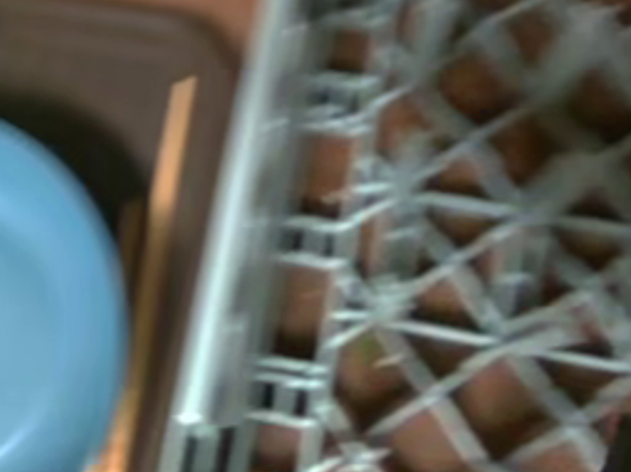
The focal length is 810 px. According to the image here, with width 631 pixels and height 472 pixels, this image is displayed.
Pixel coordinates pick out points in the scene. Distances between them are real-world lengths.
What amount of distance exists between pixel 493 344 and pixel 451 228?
51 mm

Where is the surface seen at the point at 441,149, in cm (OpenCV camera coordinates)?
(5.4, -3.8, 36.1)

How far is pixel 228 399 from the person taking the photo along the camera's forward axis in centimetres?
28.8

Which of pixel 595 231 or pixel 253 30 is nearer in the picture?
pixel 595 231

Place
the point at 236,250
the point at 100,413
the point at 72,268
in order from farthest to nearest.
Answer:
the point at 72,268 → the point at 100,413 → the point at 236,250

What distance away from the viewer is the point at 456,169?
1.171 feet

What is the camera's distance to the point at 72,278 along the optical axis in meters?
0.344

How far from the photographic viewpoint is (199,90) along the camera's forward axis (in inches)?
14.67

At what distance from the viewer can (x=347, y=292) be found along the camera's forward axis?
0.344m

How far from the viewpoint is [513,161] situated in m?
0.360

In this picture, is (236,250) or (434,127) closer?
(236,250)

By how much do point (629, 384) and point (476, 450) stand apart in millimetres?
65

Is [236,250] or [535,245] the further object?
[535,245]

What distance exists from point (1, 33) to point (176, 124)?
106 millimetres

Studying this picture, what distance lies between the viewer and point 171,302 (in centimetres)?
35.3

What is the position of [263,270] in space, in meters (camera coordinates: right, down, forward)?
(-0.021, 0.013, 0.318)

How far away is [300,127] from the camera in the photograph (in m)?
0.350

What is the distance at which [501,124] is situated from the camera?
1.171 feet

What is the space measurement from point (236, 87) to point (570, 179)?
0.150m

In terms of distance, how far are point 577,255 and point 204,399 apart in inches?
6.93

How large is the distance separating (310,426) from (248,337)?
0.165 ft

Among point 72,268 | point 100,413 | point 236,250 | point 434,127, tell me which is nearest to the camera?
point 236,250

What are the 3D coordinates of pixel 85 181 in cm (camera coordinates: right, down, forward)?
(-10.8, -2.5, 36.6)
